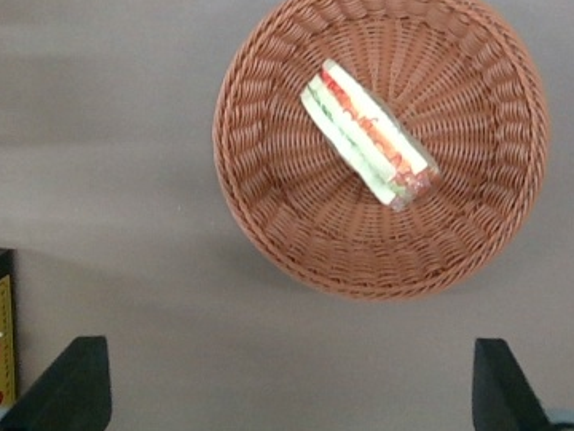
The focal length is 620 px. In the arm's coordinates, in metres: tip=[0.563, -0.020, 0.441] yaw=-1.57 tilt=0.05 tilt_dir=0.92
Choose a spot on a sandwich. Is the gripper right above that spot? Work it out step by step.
Sandwich: pixel (370, 134)
Spot straight below the gripper: (341, 155)
Error right in the picture ~ 0.024 m
Error up in the picture ~ 0.017 m
Picture right, in the arm's axes = (cos(yaw), sin(yaw)) = (cos(-1.57), sin(-1.57)) = (0.001, -1.000)
Picture up, in the arm's axes = (-sin(yaw), cos(yaw)) = (1.000, 0.001)
Move = error right * picture right + error up * picture up = 0.024 * (0.001, -1.000) + 0.017 * (1.000, 0.001) = (0.017, -0.024) m
Target = tip + move = (0.563, -0.020) + (0.017, -0.024) = (0.580, -0.044) m
Length of the move = sqrt(0.017**2 + (-0.024)**2) = 0.029 m
Lined up (within 0.02 m)? 0.029 >= 0.02, so no
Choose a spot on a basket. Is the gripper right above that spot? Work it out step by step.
Basket: pixel (466, 77)
Spot straight below the gripper: (341, 155)
Error right in the picture ~ 0.113 m
Error up in the picture ~ 0.060 m
Picture right, in the arm's axes = (cos(yaw), sin(yaw)) = (cos(-1.57), sin(-1.57)) = (0.001, -1.000)
Picture up, in the arm's axes = (-sin(yaw), cos(yaw)) = (1.000, 0.001)
Move = error right * picture right + error up * picture up = 0.113 * (0.001, -1.000) + 0.060 * (1.000, 0.001) = (0.060, -0.113) m
Target = tip + move = (0.563, -0.020) + (0.060, -0.113) = (0.623, -0.133) m
Length of the move = sqrt(0.060**2 + (-0.113)**2) = 0.128 m
Lined up (within 0.02 m)? 0.128 >= 0.02, so no
